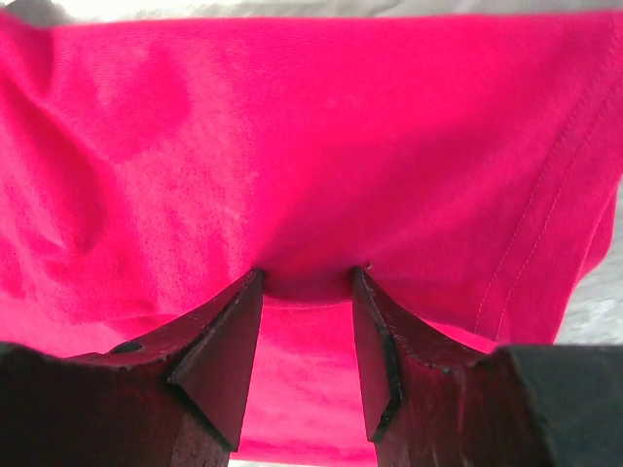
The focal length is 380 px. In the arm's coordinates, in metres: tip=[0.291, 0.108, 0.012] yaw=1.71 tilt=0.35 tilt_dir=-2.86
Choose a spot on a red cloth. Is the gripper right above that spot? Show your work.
Red cloth: at (180, 155)
Going straight down, the gripper lands at: (306, 274)
Gap right in the picture ≈ -0.043 m
Gap up in the picture ≈ 0.048 m
Picture right, in the arm's axes = (cos(yaw), sin(yaw)) = (cos(1.71), sin(1.71)) = (-0.139, 0.990)
Picture up, in the arm's axes = (-sin(yaw), cos(yaw)) = (-0.990, -0.139)
Move = gap right × picture right + gap up × picture up = -0.043 × (-0.139, 0.990) + 0.048 × (-0.990, -0.139) = (-0.042, -0.049) m
Target = tip + move = (0.291, 0.108) + (-0.042, -0.049) = (0.249, 0.059) m
Length of the move = √((-0.042)² + (-0.049)²) = 0.065 m
Lined up (within 0.02 m)? 0.065 ≥ 0.02, so no
